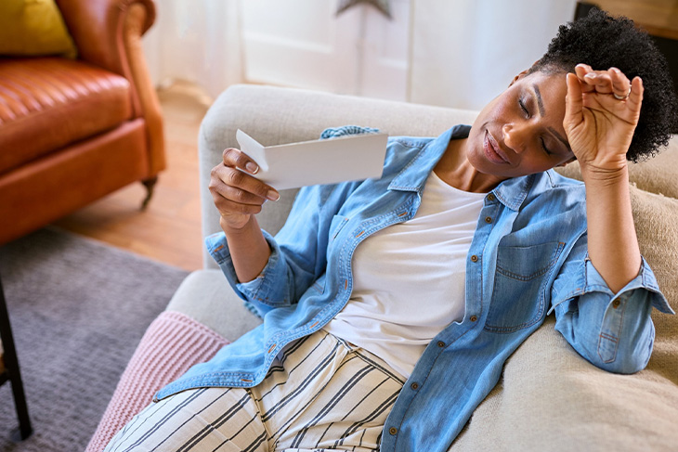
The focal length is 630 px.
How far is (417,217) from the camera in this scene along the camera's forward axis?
43.6 inches

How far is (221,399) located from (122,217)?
1437 mm

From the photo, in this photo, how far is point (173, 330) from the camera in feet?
4.22

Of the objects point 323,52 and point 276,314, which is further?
point 323,52

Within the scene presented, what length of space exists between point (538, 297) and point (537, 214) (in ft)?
0.48

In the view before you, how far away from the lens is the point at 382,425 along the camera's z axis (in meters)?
1.03

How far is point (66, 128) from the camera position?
1.92 meters

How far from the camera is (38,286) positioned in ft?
6.38

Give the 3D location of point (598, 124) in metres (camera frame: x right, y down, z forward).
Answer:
(0.39, -0.15, 0.93)

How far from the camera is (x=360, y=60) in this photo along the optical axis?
294 centimetres

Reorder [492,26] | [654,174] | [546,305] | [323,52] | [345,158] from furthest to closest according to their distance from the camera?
[323,52] → [492,26] → [654,174] → [546,305] → [345,158]

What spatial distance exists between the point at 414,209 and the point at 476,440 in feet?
1.29

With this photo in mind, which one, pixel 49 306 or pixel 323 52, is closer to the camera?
pixel 49 306

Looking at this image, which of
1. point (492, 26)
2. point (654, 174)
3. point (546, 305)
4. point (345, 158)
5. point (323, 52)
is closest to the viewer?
point (345, 158)

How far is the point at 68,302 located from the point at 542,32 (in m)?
1.98

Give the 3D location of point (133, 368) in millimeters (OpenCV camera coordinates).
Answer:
(-401, 279, 1221)

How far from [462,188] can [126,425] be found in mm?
701

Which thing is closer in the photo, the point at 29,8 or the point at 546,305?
the point at 546,305

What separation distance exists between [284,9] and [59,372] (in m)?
2.00

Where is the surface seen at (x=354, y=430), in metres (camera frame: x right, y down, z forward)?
(0.02, 0.33, 1.01)

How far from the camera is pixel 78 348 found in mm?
1761

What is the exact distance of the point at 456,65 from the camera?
2.65 metres

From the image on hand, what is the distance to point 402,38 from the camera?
9.35 feet
